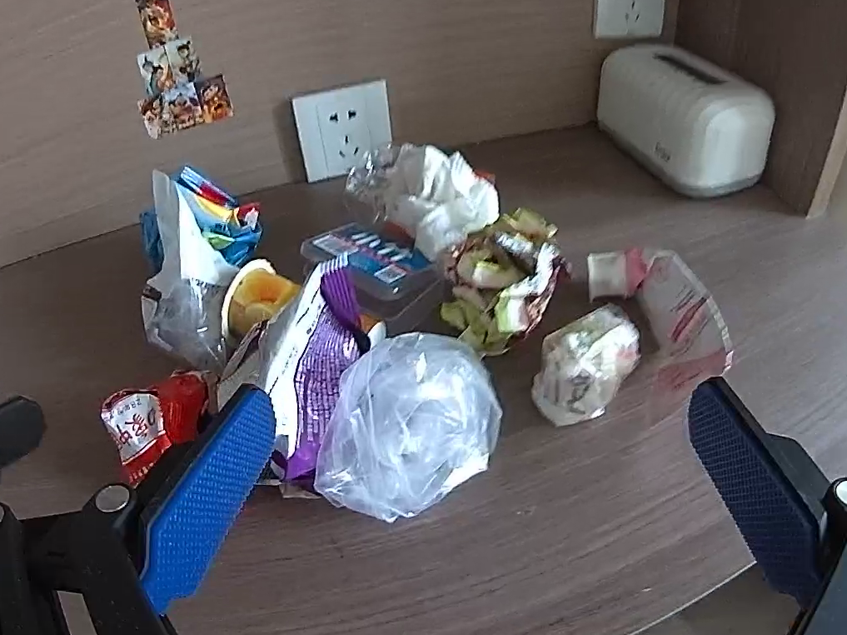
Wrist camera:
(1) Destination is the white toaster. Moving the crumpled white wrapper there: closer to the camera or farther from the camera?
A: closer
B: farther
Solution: B
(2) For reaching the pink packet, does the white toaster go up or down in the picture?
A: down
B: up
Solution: A
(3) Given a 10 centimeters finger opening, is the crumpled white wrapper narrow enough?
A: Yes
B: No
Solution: A
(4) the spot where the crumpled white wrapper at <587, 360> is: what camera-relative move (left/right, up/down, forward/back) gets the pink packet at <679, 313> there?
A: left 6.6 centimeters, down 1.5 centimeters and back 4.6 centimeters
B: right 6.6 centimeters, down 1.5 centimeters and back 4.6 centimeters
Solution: A
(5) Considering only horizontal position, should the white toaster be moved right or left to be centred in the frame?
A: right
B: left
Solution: B
